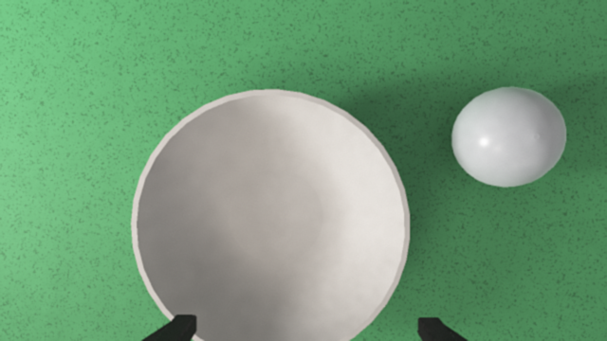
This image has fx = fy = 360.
How far is the ball displaced sideways from the gripper fingers?
About 10.2 cm right, I think.
Tell me the distance from the viewpoint to the ball.
The depth is 18.2 cm.
Does the TCP fall short of the spot at (358, 256) after 4.4 cm along its heading?
Yes.
Do you need to move left to be aligned with the bowl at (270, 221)?
Yes.
need to line the fingers up with the spot at (92, 188), which way, left or right?
For the spot at (92, 188), it's left.
gripper pushed 3.8 cm where it points... still short of the bowl?
Yes.
